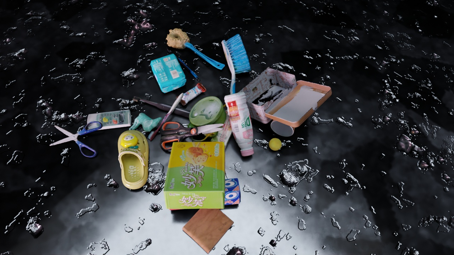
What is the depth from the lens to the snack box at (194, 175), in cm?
91.3
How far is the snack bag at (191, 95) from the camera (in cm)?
111.5
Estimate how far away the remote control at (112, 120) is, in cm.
105.3
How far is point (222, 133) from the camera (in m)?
1.027
